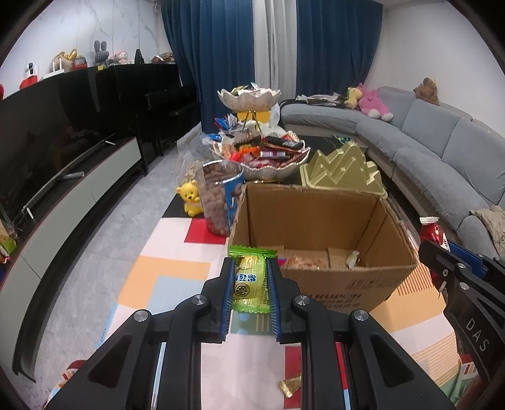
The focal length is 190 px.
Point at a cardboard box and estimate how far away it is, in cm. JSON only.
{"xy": [323, 225], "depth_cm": 32.6}
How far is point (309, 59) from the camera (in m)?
1.802
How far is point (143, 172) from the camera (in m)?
1.563
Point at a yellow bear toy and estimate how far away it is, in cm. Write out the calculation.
Position in the image: (188, 191)
Opposite edges: (184, 183), (198, 214)
Size in the image = sqrt((198 - 184)^2 + (214 - 183)^2) = 34 px
Actual size ≈ 8.5 cm
Distance = focal length * actual size / size in the image = 190 * 8.5 / 34 = 47.5 cm
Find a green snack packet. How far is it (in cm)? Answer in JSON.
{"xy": [249, 292], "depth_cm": 10.9}
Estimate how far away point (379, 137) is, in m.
1.176
